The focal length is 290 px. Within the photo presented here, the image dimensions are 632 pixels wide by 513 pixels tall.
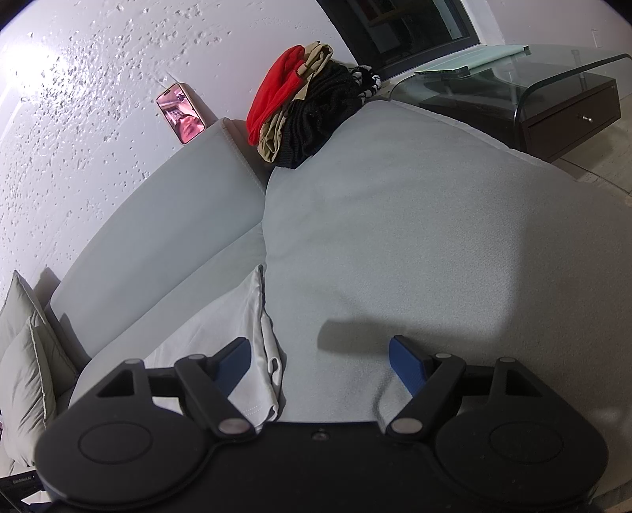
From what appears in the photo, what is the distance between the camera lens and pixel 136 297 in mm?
630

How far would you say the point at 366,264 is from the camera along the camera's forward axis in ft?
0.68

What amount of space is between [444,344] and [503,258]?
0.06 m

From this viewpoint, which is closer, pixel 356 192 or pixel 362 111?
pixel 356 192

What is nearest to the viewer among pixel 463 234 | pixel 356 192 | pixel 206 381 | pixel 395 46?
pixel 206 381

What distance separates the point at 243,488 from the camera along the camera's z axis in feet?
0.13

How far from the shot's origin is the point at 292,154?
17.33 inches

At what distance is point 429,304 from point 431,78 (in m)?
0.62

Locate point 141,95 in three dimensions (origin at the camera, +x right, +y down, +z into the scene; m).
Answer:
(-0.448, -0.445, 0.527)

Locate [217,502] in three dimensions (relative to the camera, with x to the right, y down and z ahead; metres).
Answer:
(-0.017, 0.038, 0.035)

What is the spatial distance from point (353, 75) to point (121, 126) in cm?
59.3

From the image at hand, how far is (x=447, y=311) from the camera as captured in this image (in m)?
0.14

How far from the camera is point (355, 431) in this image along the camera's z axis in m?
0.06

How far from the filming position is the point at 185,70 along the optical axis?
1.713 ft

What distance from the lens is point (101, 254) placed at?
0.61m

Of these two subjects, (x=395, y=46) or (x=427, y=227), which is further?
(x=395, y=46)

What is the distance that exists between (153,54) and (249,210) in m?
0.49

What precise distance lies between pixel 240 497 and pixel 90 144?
2.942 feet

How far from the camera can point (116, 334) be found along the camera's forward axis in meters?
0.66

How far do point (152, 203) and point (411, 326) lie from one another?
0.63 m

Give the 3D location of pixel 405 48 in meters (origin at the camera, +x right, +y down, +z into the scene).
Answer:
(0.246, -0.660, 0.643)

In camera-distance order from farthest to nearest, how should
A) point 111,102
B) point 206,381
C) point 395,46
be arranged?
point 395,46 > point 111,102 > point 206,381

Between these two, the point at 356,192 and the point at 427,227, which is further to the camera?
the point at 356,192
